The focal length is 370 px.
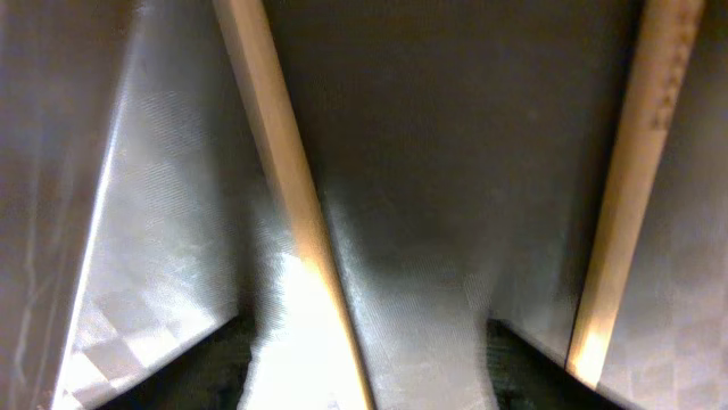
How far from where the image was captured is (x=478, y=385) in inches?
4.14

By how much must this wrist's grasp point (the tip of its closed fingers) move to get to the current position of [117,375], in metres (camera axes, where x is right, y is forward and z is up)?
(-0.067, 0.004, -0.012)

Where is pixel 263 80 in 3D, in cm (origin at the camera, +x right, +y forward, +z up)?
(-1.9, 6.9, 2.3)

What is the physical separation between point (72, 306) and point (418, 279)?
0.279ft

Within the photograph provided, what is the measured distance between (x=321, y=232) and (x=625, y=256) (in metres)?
0.07

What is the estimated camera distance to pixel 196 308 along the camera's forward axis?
9.1 centimetres

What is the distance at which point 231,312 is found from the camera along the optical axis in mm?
92

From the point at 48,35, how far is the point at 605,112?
0.343ft

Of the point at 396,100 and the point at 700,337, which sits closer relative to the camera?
the point at 396,100

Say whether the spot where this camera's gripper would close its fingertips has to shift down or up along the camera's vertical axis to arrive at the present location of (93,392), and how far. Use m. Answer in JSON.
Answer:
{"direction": "down", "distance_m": 0.018}

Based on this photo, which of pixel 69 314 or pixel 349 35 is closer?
pixel 349 35

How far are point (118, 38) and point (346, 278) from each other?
6.6cm

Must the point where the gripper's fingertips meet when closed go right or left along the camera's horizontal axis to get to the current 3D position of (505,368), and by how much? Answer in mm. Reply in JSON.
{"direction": "right", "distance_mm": 30}

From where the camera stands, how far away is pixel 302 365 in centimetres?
10.0

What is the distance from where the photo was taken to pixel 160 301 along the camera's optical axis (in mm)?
90

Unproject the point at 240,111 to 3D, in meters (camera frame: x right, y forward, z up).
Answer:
(-0.025, 0.072, 0.018)

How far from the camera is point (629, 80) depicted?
0.07 meters

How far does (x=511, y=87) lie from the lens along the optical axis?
0.07 meters

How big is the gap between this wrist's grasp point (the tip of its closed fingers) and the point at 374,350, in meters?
0.007

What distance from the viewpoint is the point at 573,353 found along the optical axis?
98 mm

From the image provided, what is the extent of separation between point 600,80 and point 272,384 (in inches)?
4.25

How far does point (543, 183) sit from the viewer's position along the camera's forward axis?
3.16 inches

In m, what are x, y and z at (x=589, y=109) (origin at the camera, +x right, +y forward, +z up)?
(0.045, 0.074, 0.019)

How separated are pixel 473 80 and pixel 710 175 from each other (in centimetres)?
5.9

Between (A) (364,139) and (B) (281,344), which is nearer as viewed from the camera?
(A) (364,139)
